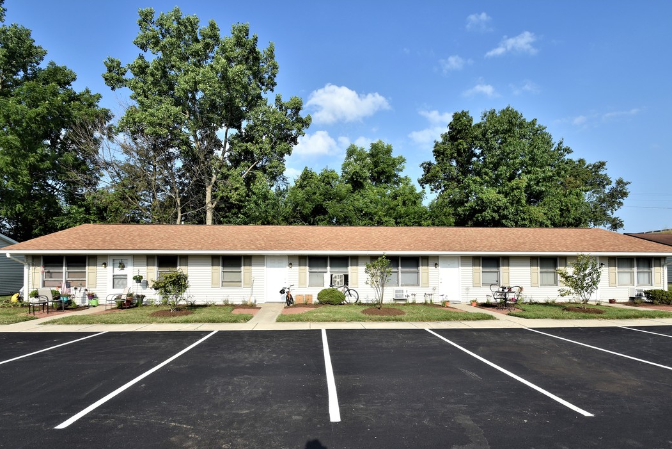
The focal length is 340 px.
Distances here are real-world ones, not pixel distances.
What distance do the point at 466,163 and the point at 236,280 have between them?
1167 inches

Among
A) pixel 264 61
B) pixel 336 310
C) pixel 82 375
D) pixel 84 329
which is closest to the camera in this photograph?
pixel 82 375

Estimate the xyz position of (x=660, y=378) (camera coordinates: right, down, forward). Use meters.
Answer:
(6.37, 3.03, 6.69)

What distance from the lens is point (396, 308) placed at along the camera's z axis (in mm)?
14987

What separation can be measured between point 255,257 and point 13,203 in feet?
69.0

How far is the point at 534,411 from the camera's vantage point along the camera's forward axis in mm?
5171

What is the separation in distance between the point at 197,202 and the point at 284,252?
61.4 ft

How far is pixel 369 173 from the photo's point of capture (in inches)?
1360

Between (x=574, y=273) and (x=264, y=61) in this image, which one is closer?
(x=574, y=273)

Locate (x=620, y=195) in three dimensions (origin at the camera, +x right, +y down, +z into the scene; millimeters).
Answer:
(39705, -4008, 47619)

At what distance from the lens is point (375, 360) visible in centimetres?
773

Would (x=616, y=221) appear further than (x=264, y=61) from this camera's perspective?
Yes

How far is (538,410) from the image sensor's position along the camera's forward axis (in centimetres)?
519

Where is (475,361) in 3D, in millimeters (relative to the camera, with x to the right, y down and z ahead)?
(3150, 3091, 7720)

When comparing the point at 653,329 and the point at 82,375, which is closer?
the point at 82,375

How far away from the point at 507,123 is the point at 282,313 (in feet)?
105

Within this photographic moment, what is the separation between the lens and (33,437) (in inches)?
174

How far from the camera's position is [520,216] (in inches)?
1151

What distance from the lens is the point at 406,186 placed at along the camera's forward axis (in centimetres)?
3219

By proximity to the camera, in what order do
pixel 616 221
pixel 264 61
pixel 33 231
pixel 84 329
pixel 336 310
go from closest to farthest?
pixel 84 329 < pixel 336 310 < pixel 33 231 < pixel 264 61 < pixel 616 221

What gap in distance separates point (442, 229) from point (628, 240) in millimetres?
10732

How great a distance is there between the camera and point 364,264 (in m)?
17.5

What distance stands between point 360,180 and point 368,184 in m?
0.94
